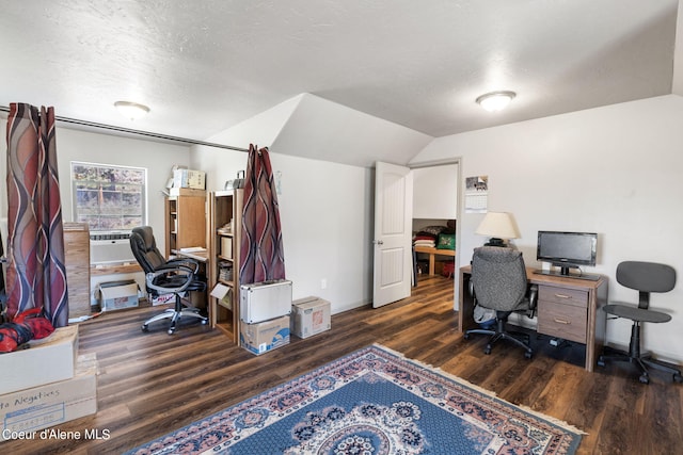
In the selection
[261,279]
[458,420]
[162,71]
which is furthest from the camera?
[261,279]

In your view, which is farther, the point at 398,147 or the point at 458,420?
the point at 398,147

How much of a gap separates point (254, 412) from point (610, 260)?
3.47 m

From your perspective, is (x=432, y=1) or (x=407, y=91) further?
(x=407, y=91)

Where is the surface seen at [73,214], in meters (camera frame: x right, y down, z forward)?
(-3.61, -0.17, 4.22)

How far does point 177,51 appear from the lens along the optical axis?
2.10m

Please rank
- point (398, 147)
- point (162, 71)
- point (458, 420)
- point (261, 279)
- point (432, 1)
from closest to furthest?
point (432, 1) < point (458, 420) < point (162, 71) < point (261, 279) < point (398, 147)

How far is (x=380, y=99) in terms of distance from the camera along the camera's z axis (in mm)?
2977

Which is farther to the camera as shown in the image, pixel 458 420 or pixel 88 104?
pixel 88 104

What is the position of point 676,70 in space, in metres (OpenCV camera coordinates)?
(2.38, -1.12, 2.23)

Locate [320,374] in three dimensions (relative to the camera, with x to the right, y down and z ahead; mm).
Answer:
(-165, 1171, 2492)

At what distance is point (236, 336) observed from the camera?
10.1ft

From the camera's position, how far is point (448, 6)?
163 centimetres

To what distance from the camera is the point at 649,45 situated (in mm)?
1954

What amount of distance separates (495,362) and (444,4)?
2.73m

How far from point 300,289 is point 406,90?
2385 mm

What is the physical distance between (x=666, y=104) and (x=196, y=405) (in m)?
4.50

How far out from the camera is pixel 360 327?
3.55 metres

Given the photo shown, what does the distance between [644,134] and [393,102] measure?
2.30m

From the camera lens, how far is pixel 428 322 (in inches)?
148

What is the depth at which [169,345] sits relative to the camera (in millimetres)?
3010

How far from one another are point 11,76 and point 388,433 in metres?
3.85

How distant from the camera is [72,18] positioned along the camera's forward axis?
1754mm
